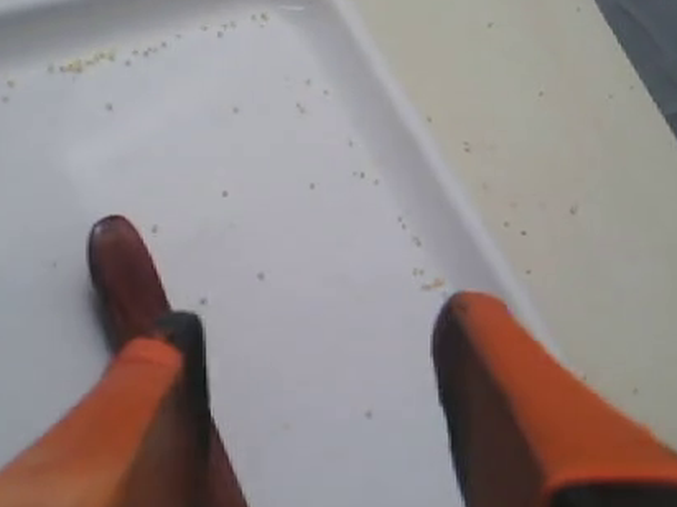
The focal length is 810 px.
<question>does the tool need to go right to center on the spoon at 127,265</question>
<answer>Nope</answer>
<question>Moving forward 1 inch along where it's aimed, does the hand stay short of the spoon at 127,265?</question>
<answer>Yep</answer>
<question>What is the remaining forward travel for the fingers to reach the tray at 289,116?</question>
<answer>It's 0.130 meters.</answer>
